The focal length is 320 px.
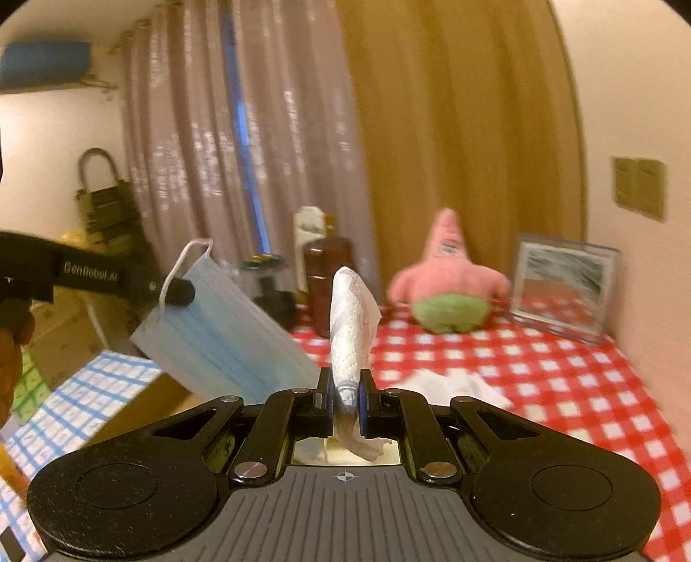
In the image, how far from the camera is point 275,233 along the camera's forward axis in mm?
1649

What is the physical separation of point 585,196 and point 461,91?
34.6 cm

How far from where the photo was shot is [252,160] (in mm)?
1534

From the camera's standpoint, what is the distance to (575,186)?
526 millimetres

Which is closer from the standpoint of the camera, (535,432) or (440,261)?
(535,432)

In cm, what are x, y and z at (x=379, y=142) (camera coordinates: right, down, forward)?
(7.9, -32.6, 61.9)

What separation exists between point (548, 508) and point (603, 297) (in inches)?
22.09

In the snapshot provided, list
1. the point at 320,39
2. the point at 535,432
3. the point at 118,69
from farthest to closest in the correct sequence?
the point at 118,69
the point at 320,39
the point at 535,432

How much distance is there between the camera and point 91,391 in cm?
95.2

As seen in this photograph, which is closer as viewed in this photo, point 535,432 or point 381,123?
point 535,432

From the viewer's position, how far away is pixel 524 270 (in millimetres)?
542

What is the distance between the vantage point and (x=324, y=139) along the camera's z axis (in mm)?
1420

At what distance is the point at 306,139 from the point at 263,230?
1.760 feet

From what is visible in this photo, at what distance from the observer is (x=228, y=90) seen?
4.545ft

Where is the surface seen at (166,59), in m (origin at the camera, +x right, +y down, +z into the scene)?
(-1.099, -1.494, 1.379)

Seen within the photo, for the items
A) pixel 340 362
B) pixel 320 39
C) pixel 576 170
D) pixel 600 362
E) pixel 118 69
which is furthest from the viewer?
pixel 118 69

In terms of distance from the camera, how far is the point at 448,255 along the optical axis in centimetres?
59.1

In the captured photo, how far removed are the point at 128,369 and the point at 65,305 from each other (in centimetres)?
49.5

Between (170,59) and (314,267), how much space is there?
1.905 metres

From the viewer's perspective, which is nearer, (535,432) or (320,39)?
(535,432)

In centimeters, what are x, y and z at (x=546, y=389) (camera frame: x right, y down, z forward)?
(29.9, 13.4, 38.8)

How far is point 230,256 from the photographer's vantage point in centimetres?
177.3

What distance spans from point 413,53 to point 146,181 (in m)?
1.948
